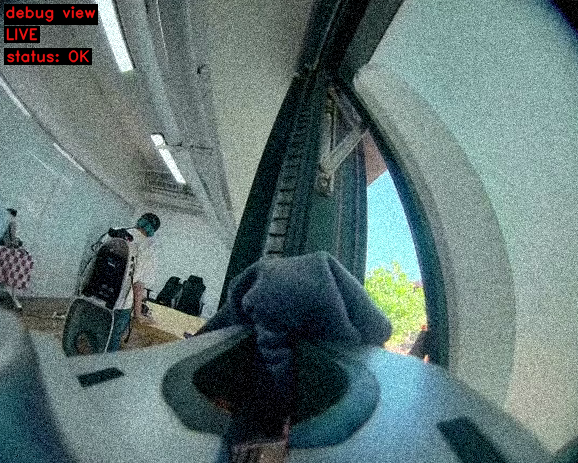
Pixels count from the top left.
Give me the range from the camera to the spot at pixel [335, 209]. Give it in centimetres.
The picture puts the spot at pixel [335, 209] at a depth of 17.5 cm.
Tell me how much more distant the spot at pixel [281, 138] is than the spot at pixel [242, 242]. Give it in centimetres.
The extra depth of the spot at pixel [281, 138] over the spot at pixel [242, 242] is 5.4 cm.
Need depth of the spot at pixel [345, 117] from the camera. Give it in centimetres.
The picture puts the spot at pixel [345, 117] at a depth of 23.8 cm.
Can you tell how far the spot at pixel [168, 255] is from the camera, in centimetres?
The estimated depth of the spot at pixel [168, 255] from the camera is 324.7 cm.
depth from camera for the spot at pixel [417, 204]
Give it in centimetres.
The picture puts the spot at pixel [417, 204] at a depth of 18.1 cm.
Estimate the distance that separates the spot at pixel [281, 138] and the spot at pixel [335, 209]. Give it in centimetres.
The 3D distance between the spot at pixel [281, 138] and the spot at pixel [335, 209] comes to 12.1 cm.
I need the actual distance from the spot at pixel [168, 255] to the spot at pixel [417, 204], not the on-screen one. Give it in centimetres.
The distance of the spot at pixel [168, 255] from the spot at pixel [417, 204] is about 436.0 cm.
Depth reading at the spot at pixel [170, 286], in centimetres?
The distance from the camera to the spot at pixel [170, 286] is 295.7 cm.
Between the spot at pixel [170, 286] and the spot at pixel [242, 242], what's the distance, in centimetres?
The distance of the spot at pixel [170, 286] from the spot at pixel [242, 242] is about 398.7 cm.
